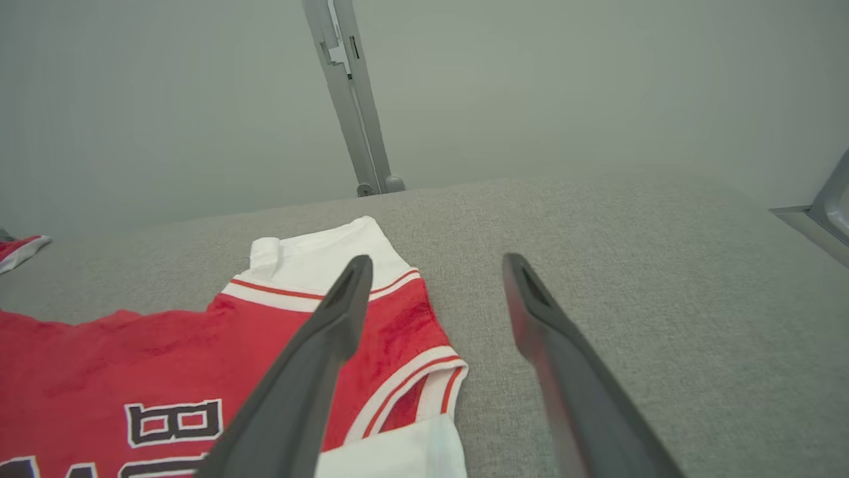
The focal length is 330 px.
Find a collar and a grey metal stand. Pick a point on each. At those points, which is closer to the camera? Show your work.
Collar: at (411, 392), depth ~ 18.2 cm
Grey metal stand: at (351, 99), depth ~ 55.6 cm
Compare the depths: 18.2 < 55.6
Closer: collar
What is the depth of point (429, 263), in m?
0.273
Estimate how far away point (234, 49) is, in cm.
50.2
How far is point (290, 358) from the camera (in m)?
0.071
